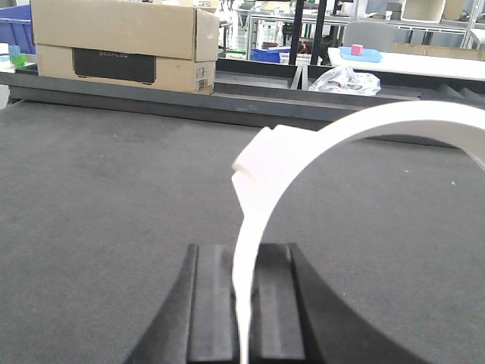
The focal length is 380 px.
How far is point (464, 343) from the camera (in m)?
0.453
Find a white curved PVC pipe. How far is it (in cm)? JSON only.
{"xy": [278, 153], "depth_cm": 12.8}
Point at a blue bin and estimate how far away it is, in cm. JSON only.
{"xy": [14, 22], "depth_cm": 166.0}
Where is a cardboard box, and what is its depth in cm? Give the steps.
Location: (61, 62)
Opposite edges: (38, 61), (214, 78)
Span in the image = √((214 - 38)² + (78 - 61)²) = 177 px
Real span ≈ 50.4 cm
Distance = focal length · real span / span in the image = 380 · 50.4 / 177 = 108.2 cm
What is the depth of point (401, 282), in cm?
53.9
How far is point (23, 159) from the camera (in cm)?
80.5
